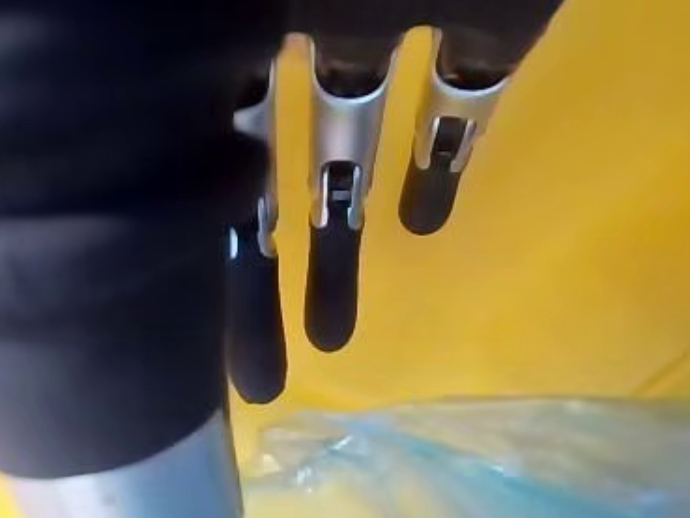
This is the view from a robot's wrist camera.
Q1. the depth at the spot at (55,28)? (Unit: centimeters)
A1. The spot at (55,28) sits about 3.7 centimeters away.

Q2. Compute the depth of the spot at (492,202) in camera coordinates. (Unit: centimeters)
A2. Around 16.7 centimeters.

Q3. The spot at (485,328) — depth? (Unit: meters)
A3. The depth is 0.196 meters.

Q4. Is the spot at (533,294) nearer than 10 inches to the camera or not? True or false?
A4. true

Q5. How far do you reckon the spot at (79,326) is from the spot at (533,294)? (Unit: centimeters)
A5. roughly 16.8 centimeters

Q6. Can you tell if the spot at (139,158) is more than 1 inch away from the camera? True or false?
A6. true

